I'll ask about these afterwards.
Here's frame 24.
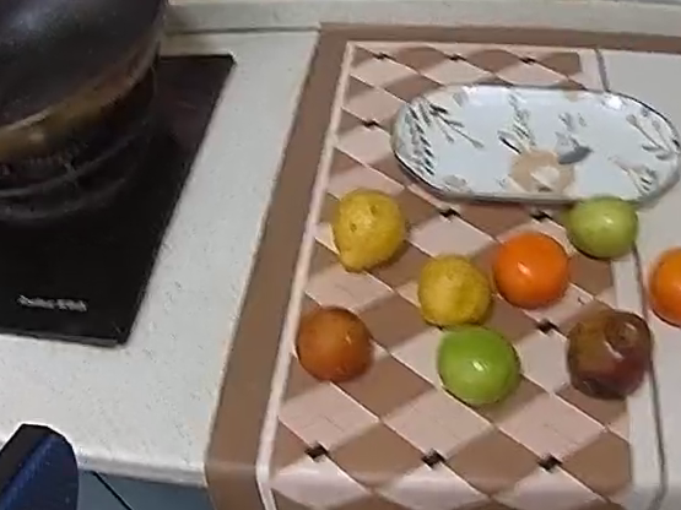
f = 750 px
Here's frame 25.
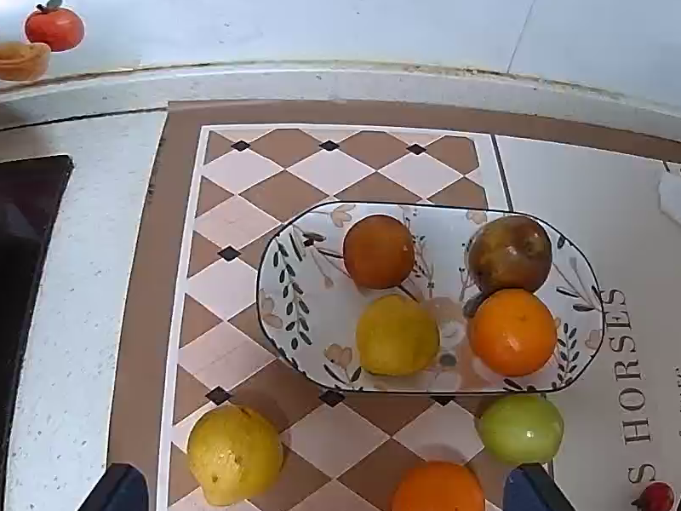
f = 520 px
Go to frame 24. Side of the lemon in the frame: right.
